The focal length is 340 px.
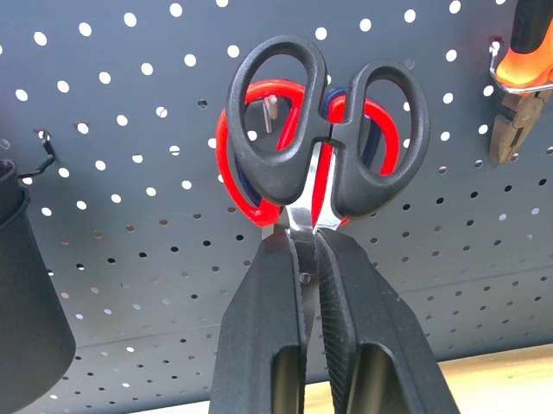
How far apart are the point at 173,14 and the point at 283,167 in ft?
0.39

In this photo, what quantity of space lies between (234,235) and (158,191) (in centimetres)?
5.7

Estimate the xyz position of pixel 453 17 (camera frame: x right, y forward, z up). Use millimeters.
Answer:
(89, 170, 96)

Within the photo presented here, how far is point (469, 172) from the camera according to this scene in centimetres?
21.6

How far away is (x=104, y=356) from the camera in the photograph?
304mm

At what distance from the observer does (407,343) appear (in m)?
0.06

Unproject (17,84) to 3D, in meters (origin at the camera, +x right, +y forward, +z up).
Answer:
(-0.136, 0.176, 0.065)

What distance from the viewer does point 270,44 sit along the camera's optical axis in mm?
93

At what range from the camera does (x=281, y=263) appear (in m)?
0.07

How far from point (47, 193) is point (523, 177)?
11.89 inches

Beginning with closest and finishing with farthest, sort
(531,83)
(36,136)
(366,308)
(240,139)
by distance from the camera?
(366,308) → (240,139) → (531,83) → (36,136)

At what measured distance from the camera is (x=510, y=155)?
201mm

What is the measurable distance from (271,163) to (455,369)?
31.8cm

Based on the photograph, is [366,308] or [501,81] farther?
[501,81]

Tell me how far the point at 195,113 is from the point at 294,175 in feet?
0.37

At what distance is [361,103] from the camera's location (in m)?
0.10

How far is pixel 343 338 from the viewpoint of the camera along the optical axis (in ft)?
0.21

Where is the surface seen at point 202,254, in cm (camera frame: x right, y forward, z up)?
(-5.2, 24.0, -3.2)

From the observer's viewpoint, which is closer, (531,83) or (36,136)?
(531,83)

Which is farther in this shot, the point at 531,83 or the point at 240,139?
the point at 531,83

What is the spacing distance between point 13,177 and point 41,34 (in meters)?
0.07

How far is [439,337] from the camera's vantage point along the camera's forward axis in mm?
307

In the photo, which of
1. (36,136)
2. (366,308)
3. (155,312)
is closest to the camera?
(366,308)
